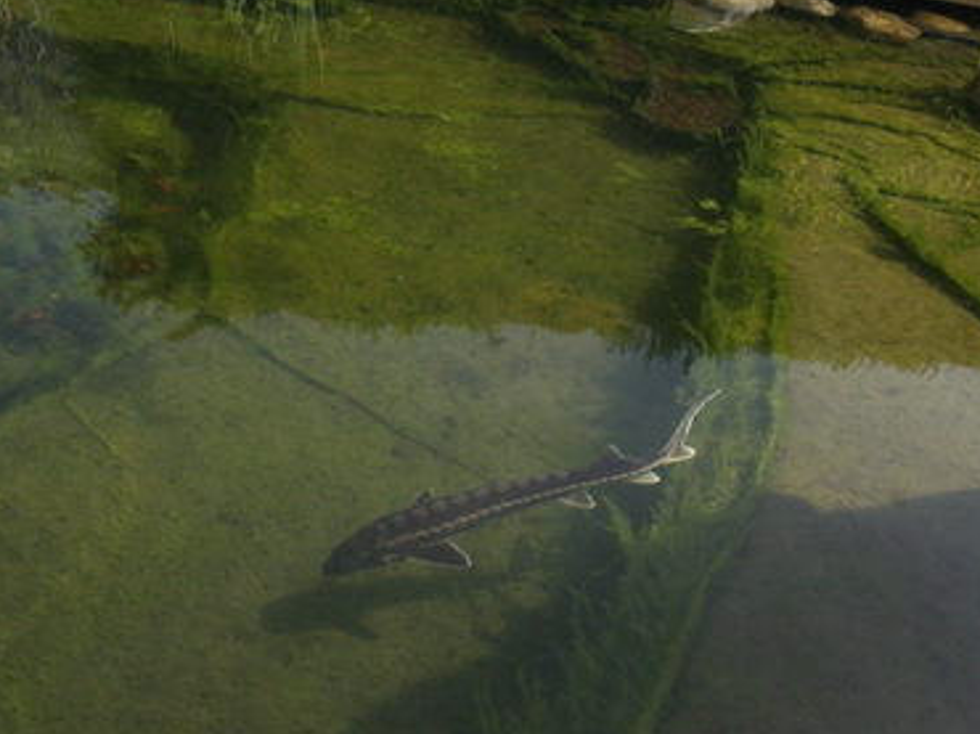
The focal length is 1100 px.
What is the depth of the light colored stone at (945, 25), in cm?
675.8
